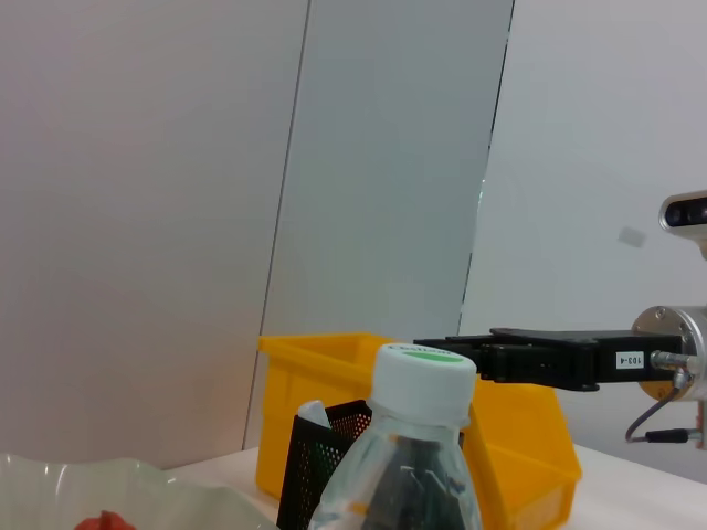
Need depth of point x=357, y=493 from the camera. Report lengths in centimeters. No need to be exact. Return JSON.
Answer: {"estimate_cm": 20}
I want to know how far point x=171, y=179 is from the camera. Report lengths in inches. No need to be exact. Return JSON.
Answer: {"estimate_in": 20}
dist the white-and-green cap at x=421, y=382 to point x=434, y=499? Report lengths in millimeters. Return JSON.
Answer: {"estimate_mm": 33}
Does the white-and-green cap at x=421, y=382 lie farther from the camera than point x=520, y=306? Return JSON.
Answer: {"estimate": false}
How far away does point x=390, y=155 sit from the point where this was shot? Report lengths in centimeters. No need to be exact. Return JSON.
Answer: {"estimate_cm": 74}
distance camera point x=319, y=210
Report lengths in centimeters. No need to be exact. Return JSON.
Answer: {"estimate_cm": 65}
